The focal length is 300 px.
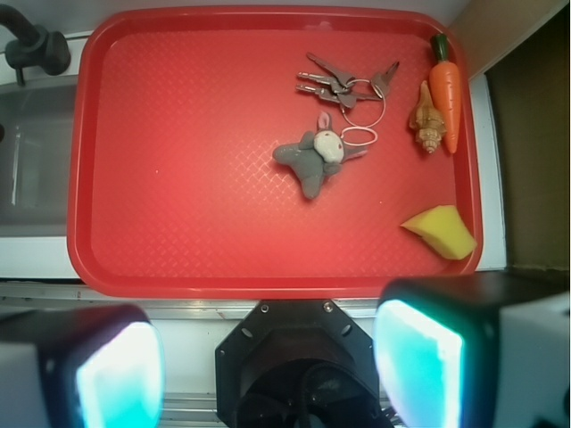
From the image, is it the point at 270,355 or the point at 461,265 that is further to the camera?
the point at 461,265

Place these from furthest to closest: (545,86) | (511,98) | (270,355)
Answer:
(511,98) → (545,86) → (270,355)

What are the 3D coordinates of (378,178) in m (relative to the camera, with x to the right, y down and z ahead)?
(0.111, -0.041, 0.303)

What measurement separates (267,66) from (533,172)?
0.297 m

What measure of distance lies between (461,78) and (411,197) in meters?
0.137

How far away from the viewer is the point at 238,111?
1.012ft

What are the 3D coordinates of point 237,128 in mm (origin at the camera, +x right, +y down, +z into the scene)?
(-35, -93, 307)

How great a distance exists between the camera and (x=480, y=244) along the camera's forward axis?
0.924 ft

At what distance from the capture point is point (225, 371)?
0.255 meters

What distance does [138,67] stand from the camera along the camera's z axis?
12.27 inches

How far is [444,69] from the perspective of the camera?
0.290 meters

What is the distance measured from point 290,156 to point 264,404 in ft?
0.661

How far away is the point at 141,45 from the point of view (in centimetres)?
31.4

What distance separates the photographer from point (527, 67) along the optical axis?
26.3cm

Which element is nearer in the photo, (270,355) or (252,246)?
(270,355)

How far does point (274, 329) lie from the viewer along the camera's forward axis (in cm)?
25.8

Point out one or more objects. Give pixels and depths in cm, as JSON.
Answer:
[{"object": "yellow sponge wedge", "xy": [442, 229], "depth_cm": 26.7}, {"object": "orange toy carrot", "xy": [445, 87], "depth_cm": 28.9}, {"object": "tan seashell", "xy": [427, 118], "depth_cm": 28.3}, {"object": "gray animal", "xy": [313, 159], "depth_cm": 27.1}, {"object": "keys", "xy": [343, 82], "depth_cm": 30.6}, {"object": "red tray", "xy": [178, 223], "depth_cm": 29.8}]

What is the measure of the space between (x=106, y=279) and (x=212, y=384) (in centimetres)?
14.9
